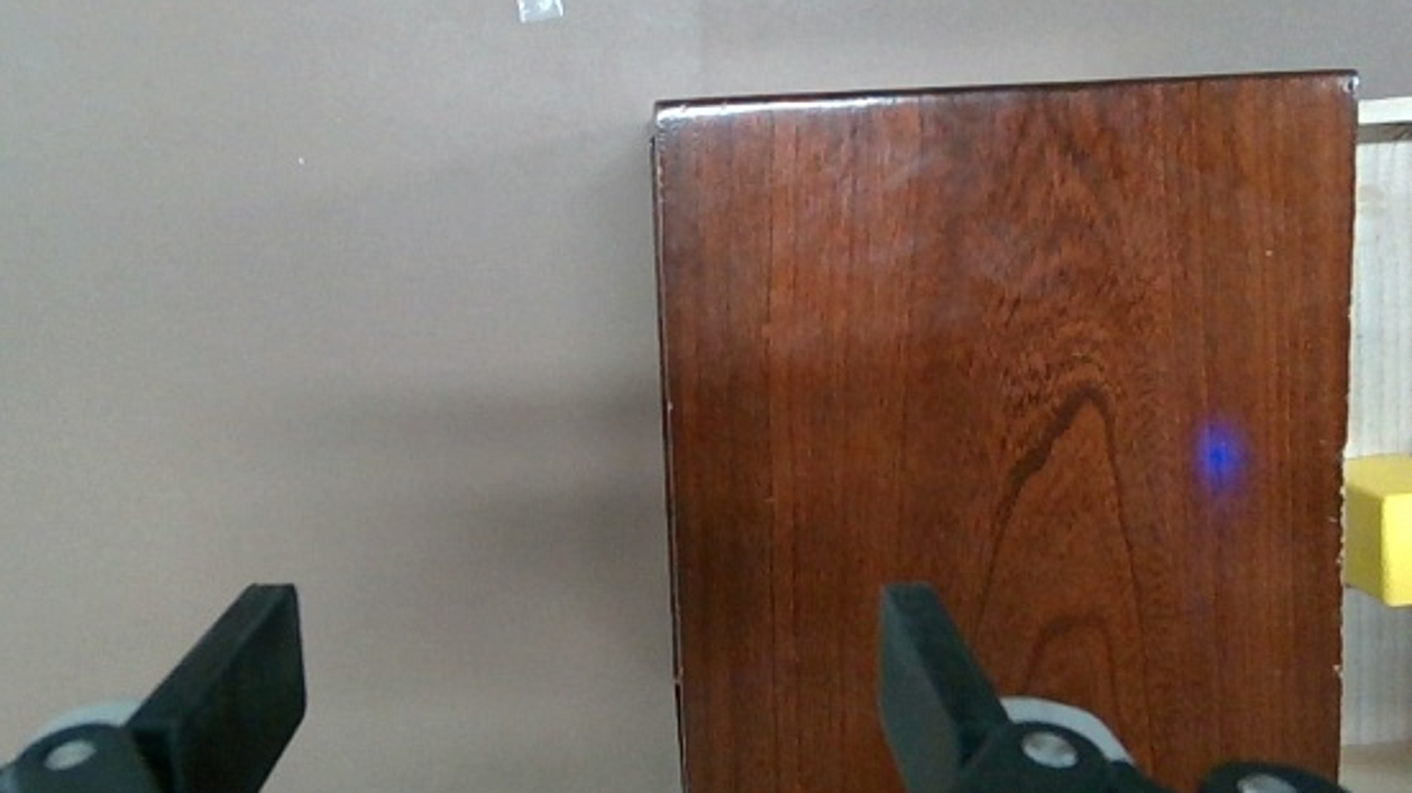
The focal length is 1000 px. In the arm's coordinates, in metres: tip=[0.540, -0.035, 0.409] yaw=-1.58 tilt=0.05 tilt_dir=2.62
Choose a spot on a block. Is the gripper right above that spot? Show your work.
Block: pixel (1387, 487)
Going straight down, the gripper lands at: (619, 281)
Error right in the picture ≈ 0.333 m
Error up in the picture ≈ -0.072 m
Picture right, in the arm's axes = (cos(yaw), sin(yaw)) = (cos(-1.58), sin(-1.58)) = (-0.009, -1.000)
Picture up, in the arm's axes = (-sin(yaw), cos(yaw)) = (1.000, -0.009)
Move = error right · picture right + error up · picture up = 0.333 · (-0.009, -1.000) + (-0.072) · (1.000, -0.009) = (-0.075, -0.332) m
New position = tip + move = (0.540, -0.035) + (-0.075, -0.332) = (0.465, -0.367) m
Length of the move = √((-0.075)² + (-0.332)²) = 0.340 m
Lined up (within 0.02 m)? 0.340 ≥ 0.02, so no
